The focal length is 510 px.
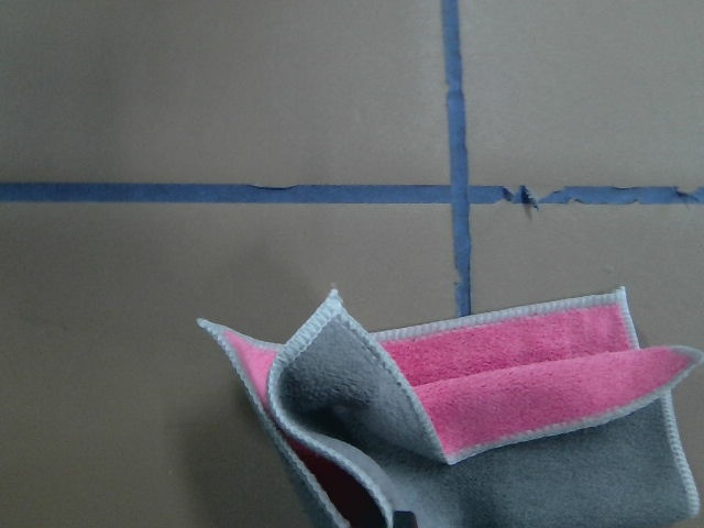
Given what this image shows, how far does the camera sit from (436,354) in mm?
266

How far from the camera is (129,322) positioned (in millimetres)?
270

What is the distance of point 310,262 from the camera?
27.8cm

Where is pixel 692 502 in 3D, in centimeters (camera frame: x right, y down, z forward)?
(17.0, 11.8, 25.4)

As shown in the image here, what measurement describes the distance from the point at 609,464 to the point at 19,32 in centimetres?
39.7

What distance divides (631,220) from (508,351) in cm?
10.4

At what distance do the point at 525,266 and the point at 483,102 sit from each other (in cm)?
9.8

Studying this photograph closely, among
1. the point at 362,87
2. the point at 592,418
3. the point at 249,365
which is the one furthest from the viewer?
the point at 362,87

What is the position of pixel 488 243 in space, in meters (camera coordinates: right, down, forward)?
(0.075, -0.013, 0.282)

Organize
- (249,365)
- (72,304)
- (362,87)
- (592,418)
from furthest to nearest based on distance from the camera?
(362,87)
(72,304)
(592,418)
(249,365)

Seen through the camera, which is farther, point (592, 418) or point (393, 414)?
point (592, 418)

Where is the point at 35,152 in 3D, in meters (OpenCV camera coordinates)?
(-0.176, -0.064, 0.284)

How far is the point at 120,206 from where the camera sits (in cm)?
28.1

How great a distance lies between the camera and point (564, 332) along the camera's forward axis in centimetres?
27.0

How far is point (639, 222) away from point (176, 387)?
0.874 ft

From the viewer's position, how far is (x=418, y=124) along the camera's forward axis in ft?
0.959

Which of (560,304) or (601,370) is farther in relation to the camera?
(560,304)

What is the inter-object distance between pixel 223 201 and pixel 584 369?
0.679 feet

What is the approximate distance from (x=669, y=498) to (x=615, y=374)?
0.221 ft

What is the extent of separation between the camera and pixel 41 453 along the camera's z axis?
0.848 ft

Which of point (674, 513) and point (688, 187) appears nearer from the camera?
point (674, 513)

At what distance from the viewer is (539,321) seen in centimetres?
27.2

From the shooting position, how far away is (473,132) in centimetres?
29.2
